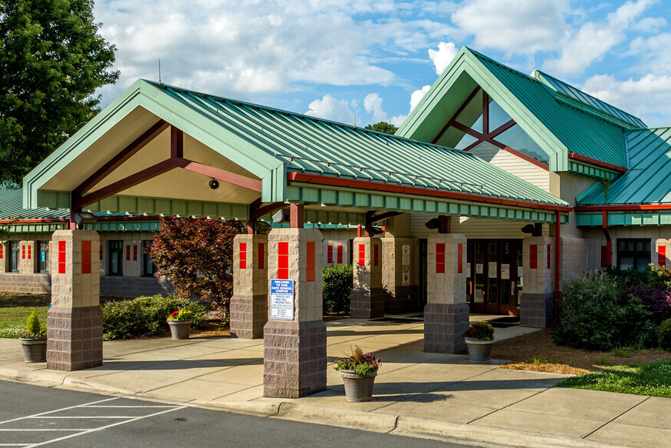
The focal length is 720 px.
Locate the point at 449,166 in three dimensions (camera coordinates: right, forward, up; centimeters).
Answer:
(275, 1751, 139)

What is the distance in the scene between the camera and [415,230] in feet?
81.1

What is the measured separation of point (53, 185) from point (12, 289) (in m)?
23.2

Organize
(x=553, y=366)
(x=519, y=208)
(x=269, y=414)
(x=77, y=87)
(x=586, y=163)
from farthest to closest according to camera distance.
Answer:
(x=77, y=87) → (x=586, y=163) → (x=519, y=208) → (x=553, y=366) → (x=269, y=414)

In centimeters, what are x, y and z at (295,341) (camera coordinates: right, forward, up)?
(-64, 1153, -188)

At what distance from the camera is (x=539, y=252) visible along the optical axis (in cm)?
1943

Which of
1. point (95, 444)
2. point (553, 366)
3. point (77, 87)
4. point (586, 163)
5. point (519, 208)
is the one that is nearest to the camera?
point (95, 444)

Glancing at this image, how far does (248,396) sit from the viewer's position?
39.0 ft

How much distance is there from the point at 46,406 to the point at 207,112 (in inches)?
217

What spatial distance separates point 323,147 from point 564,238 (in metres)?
9.99

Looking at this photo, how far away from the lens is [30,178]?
1447cm

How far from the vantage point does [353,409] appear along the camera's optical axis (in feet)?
35.3

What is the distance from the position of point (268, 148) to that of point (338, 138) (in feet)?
12.0

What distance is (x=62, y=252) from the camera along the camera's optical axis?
14307 millimetres

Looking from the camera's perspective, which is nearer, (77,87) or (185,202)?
(185,202)

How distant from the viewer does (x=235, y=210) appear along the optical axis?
19716 mm

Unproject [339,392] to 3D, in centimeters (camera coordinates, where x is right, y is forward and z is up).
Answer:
(7, 1206, -281)

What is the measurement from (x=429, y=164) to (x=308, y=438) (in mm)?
8584

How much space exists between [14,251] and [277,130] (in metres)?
26.7

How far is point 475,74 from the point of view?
21583 mm

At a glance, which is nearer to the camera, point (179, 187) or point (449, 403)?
point (449, 403)

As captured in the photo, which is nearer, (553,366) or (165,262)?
(553,366)

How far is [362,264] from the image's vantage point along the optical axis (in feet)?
77.1
